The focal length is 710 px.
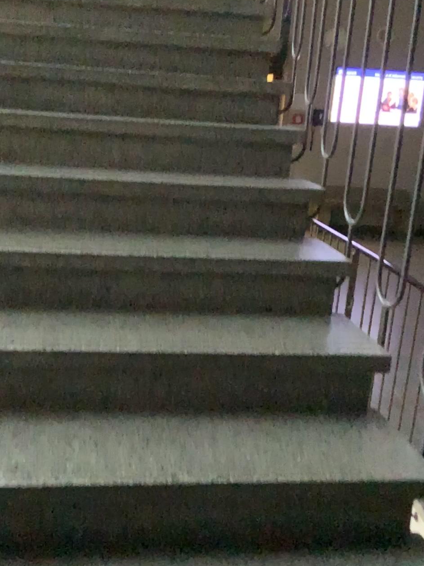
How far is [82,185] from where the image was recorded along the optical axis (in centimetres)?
212

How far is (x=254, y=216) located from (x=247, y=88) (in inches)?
30.1

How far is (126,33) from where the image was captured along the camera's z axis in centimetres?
302

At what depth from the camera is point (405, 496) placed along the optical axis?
57.6 inches

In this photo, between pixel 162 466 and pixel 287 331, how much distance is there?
56 cm

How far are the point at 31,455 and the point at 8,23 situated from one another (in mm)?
2200

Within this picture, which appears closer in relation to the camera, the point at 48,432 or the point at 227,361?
the point at 48,432

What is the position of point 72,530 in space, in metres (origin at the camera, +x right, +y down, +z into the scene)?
(-0.27, 0.49, 1.38)

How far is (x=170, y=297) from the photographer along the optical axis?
1.92 metres

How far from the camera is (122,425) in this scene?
63.1 inches

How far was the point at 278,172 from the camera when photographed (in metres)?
2.45

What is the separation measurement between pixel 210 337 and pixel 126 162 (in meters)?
0.86

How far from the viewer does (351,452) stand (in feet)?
5.12

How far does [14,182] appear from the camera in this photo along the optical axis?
2.09 metres

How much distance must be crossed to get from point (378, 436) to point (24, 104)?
1.61 metres

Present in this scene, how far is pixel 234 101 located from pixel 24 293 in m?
1.25

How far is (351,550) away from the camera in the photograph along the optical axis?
1.50 m

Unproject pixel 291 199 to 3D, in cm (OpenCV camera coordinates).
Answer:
(25, -26, 228)

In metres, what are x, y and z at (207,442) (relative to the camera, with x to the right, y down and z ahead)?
(-0.01, 0.35, 1.55)

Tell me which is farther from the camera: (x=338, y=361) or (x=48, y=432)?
(x=338, y=361)
